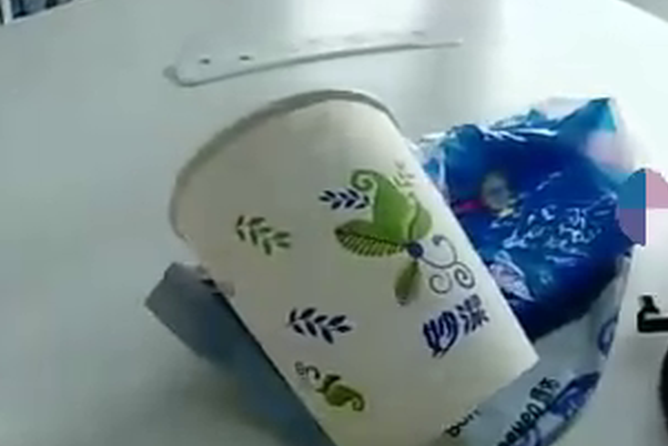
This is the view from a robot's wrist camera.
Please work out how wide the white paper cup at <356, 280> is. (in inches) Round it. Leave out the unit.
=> 2
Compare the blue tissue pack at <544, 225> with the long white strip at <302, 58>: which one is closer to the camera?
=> blue tissue pack
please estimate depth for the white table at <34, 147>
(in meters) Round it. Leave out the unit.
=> 0.25
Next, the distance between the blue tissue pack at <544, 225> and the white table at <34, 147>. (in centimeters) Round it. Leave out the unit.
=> 30
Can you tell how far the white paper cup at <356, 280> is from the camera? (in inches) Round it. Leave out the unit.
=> 4
